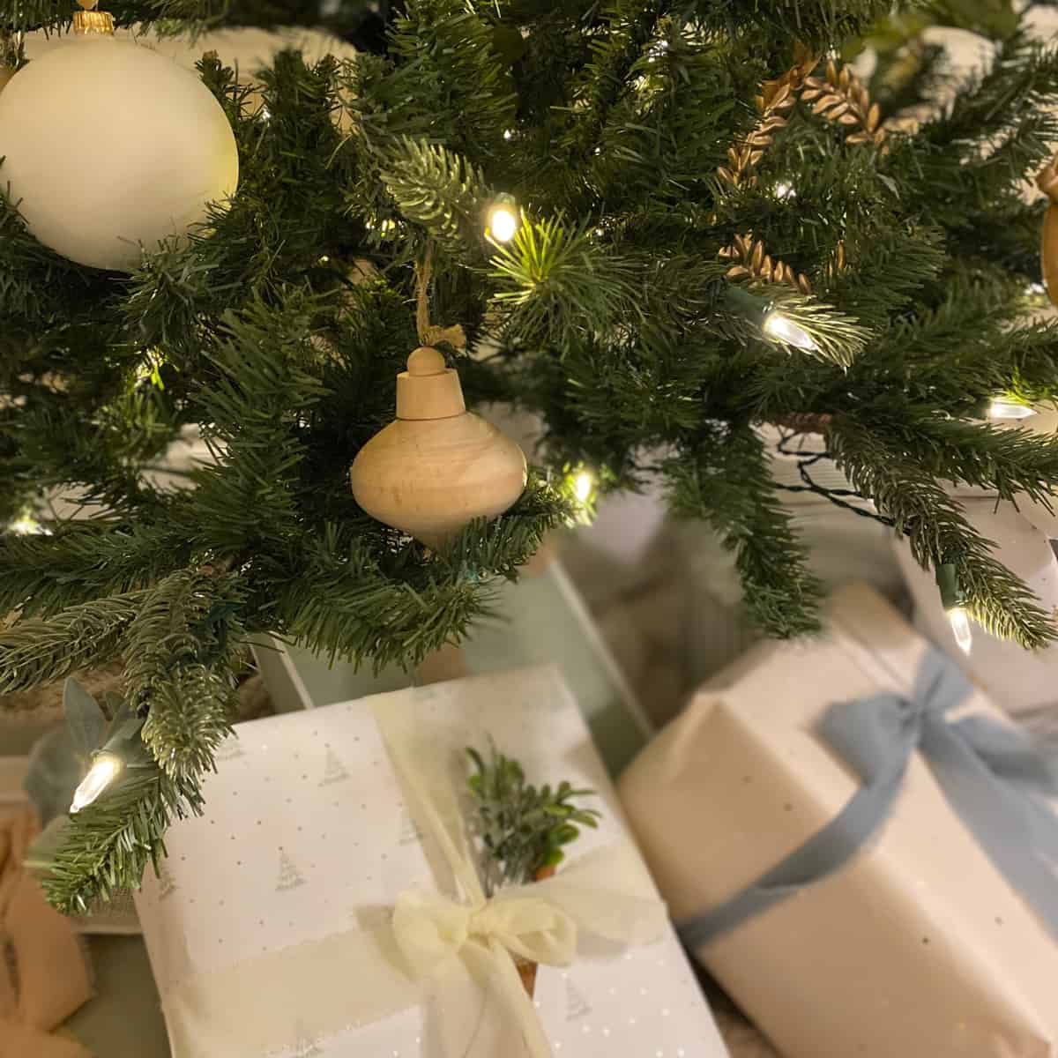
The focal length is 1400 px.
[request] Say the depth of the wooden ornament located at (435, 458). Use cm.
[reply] It's roughly 62 centimetres from the lens.
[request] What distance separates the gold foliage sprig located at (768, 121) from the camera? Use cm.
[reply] Its depth is about 67 centimetres.
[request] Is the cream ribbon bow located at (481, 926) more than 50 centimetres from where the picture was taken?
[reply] Yes.
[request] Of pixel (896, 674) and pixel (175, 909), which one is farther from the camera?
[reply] It's pixel (896, 674).
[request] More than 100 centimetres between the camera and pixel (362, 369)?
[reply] No.
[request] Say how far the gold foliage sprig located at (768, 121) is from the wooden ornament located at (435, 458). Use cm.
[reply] Close to 23 centimetres.
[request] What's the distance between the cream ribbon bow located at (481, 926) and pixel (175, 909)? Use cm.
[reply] They're about 16 centimetres apart.
